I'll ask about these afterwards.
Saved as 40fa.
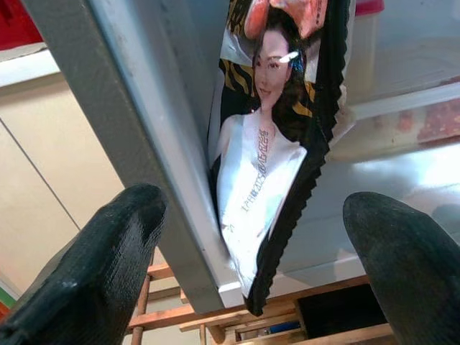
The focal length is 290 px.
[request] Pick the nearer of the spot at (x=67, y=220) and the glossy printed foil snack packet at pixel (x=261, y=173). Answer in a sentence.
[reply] The glossy printed foil snack packet at pixel (x=261, y=173) is closest.
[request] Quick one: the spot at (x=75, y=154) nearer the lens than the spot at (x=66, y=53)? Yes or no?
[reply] no
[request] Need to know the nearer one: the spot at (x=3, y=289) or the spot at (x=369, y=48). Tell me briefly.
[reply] Pretty sure it's the spot at (x=369, y=48).
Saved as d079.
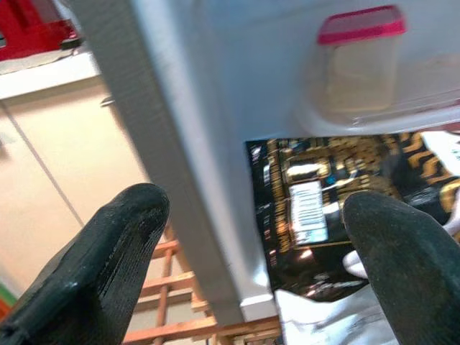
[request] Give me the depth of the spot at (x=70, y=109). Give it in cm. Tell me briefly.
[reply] 56.6 cm from the camera.
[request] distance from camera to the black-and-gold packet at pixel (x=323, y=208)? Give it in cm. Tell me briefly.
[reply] Roughly 17.0 cm.
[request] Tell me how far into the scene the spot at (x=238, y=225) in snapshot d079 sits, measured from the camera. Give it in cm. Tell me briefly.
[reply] It's about 18.0 cm away.
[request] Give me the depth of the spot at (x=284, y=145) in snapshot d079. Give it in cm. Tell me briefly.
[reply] Looks like 19.2 cm.
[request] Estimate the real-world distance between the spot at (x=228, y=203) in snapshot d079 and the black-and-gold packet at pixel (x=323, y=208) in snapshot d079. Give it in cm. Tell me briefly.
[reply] Somewhere around 5.6 cm.
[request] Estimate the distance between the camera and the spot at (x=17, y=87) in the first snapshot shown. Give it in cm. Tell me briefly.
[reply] It's roughly 52.9 cm from the lens.
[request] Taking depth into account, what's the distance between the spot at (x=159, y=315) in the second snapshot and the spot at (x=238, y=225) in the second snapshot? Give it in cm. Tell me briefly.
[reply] Estimated: 14.0 cm.
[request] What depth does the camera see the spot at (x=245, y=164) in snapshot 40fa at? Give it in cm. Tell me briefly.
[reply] It's roughly 15.3 cm from the lens.
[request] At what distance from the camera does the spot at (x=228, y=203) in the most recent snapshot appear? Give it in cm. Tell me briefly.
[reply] Roughly 16.7 cm.
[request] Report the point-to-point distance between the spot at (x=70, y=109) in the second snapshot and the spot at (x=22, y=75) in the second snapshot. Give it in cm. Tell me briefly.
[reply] That's roughly 9.1 cm.
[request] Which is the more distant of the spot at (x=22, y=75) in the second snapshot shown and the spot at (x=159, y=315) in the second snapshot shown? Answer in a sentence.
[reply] The spot at (x=22, y=75) in the second snapshot shown is further away.
